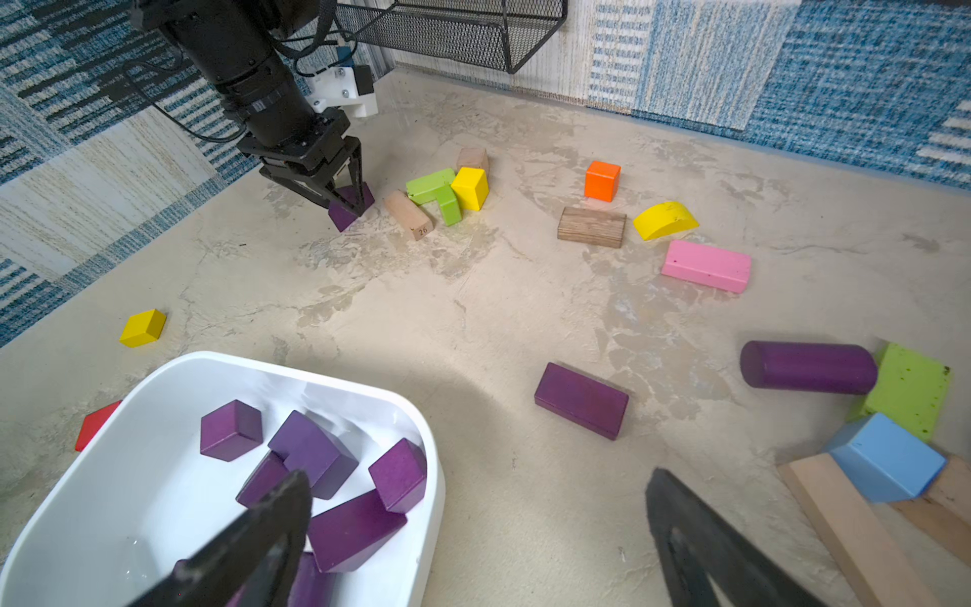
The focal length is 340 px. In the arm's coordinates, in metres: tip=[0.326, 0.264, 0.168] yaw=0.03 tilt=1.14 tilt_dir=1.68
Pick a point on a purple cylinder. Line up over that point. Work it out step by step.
Purple cylinder: pixel (784, 365)
Going straight down, the gripper lands at: (522, 549)
Error right in the picture ≈ 0.175 m
Error up in the picture ≈ 0.088 m
Picture right, in the arm's axes = (cos(yaw), sin(yaw)) = (cos(0.03), sin(0.03)) = (1.000, 0.030)
Picture up, in the arm's axes = (-sin(yaw), cos(yaw)) = (-0.030, 1.000)
Move = error right · picture right + error up · picture up = 0.175 · (1.000, 0.030) + 0.088 · (-0.030, 1.000) = (0.172, 0.093) m
Goal = tip + move = (0.326, 0.264) + (0.172, 0.093) = (0.498, 0.357) m
Distance to move = √(0.172² + 0.093²) = 0.196 m
Lined up already (within 0.02 m)? 0.196 ≥ 0.02, so no
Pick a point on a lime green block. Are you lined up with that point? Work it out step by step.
Lime green block: pixel (423, 186)
Going straight down, the gripper lands at: (522, 549)
Error right in the picture ≈ -0.093 m
Error up in the picture ≈ 0.329 m
Picture right, in the arm's axes = (cos(yaw), sin(yaw)) = (cos(0.03), sin(0.03)) = (1.000, 0.030)
Picture up, in the arm's axes = (-sin(yaw), cos(yaw)) = (-0.030, 1.000)
Move = error right · picture right + error up · picture up = -0.093 · (1.000, 0.030) + 0.329 · (-0.030, 1.000) = (-0.103, 0.326) m
Goal = tip + move = (0.326, 0.264) + (-0.103, 0.326) = (0.223, 0.590) m
Distance to move = √((-0.103)² + 0.326²) = 0.342 m
Lined up (within 0.02 m)? 0.342 ≥ 0.02, so no
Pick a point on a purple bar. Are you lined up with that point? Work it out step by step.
Purple bar: pixel (399, 475)
Going straight down, the gripper lands at: (522, 549)
Error right in the picture ≈ -0.073 m
Error up in the picture ≈ 0.034 m
Picture right, in the arm's axes = (cos(yaw), sin(yaw)) = (cos(0.03), sin(0.03)) = (1.000, 0.030)
Picture up, in the arm's axes = (-sin(yaw), cos(yaw)) = (-0.030, 1.000)
Move = error right · picture right + error up · picture up = -0.073 · (1.000, 0.030) + 0.034 · (-0.030, 1.000) = (-0.074, 0.032) m
Goal = tip + move = (0.326, 0.264) + (-0.074, 0.032) = (0.252, 0.296) m
Distance to move = √((-0.074)² + 0.032²) = 0.081 m
Lined up (within 0.02 m)? 0.081 ≥ 0.02, so no
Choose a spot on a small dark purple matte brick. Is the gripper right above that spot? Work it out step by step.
Small dark purple matte brick: pixel (581, 399)
Going straight down, the gripper lands at: (522, 549)
Error right in the picture ≈ 0.048 m
Error up in the picture ≈ 0.081 m
Picture right, in the arm's axes = (cos(yaw), sin(yaw)) = (cos(0.03), sin(0.03)) = (1.000, 0.030)
Picture up, in the arm's axes = (-sin(yaw), cos(yaw)) = (-0.030, 1.000)
Move = error right · picture right + error up · picture up = 0.048 · (1.000, 0.030) + 0.081 · (-0.030, 1.000) = (0.046, 0.082) m
Goal = tip + move = (0.326, 0.264) + (0.046, 0.082) = (0.372, 0.346) m
Distance to move = √(0.046² + 0.082²) = 0.094 m
Lined up (within 0.02 m)? 0.094 ≥ 0.02, so no
